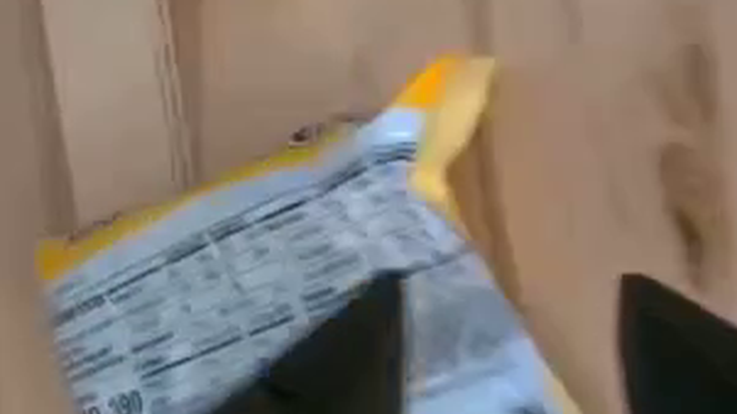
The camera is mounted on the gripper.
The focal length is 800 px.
* **farther object (pixel <187, 216> | pixel <434, 170>):** pixel <187, 216>
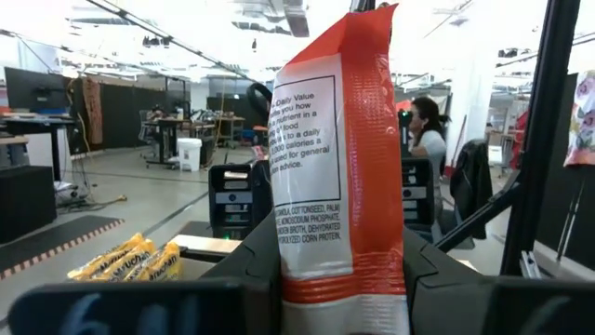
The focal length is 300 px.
* **farther object (pixel <140, 38> | pixel <30, 40>):** pixel <140, 38>
